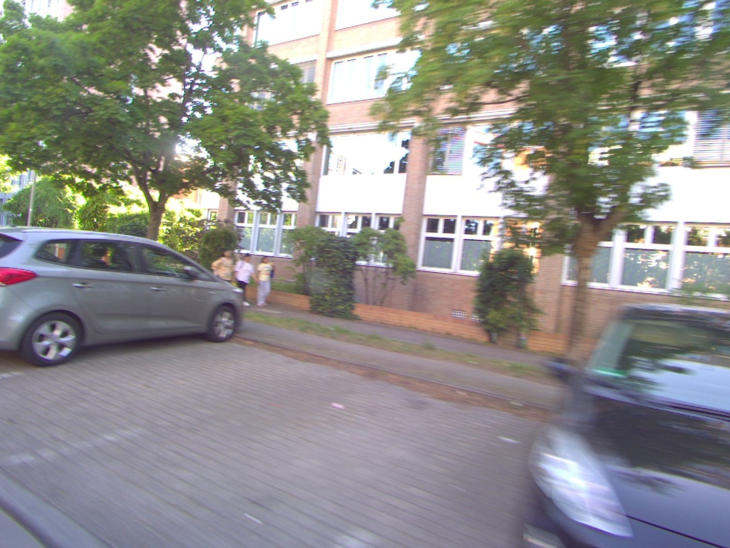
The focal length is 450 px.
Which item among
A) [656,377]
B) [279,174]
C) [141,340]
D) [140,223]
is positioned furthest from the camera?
[140,223]

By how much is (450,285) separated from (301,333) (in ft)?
30.0

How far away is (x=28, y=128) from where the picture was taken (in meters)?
8.97

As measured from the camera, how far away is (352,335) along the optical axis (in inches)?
388

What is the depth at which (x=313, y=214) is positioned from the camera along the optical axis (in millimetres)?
21005

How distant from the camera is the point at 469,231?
21.0 metres

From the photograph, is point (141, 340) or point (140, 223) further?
point (140, 223)

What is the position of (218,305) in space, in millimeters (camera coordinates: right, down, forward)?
(-2458, 505, 7600)

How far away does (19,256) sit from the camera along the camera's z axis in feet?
16.6

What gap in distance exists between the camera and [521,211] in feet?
24.8

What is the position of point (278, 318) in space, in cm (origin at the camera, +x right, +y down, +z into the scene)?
(-213, 107, 1116)

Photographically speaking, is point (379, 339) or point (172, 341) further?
point (379, 339)

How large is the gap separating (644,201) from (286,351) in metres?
6.72

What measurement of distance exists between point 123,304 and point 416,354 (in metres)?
4.87

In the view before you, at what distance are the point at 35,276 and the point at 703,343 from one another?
248 inches

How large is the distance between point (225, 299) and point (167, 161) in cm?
806

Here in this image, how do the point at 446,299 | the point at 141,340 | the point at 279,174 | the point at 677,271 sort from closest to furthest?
the point at 141,340
the point at 279,174
the point at 677,271
the point at 446,299

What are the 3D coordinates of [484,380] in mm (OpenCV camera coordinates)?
(1755, 1503, 6540)

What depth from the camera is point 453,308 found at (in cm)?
1719

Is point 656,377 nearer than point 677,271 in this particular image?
Yes

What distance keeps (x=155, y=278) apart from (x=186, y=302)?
2.03 ft

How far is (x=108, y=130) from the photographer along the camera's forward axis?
10.1m

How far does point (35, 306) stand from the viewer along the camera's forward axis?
5.11 m
